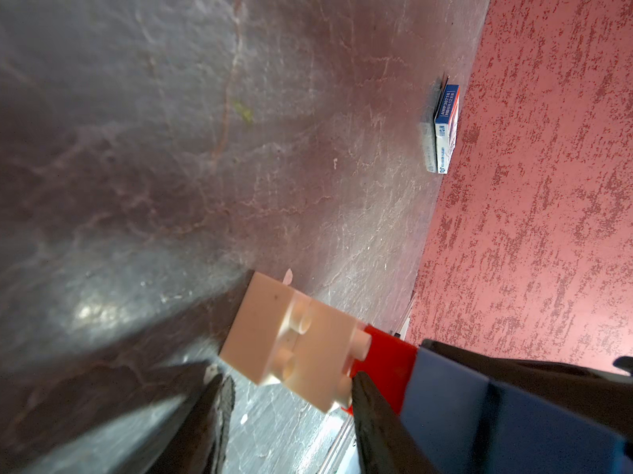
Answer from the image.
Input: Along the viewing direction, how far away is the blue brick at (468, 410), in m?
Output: About 0.079 metres.
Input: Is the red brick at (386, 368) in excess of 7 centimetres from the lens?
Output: Yes.
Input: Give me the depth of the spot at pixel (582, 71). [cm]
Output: About 57.2 centimetres.
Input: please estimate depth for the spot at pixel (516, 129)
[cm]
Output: About 62.2 centimetres.
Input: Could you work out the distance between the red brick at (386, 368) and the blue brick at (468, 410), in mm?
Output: About 24 millimetres.
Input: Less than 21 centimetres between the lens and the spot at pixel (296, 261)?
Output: Yes.
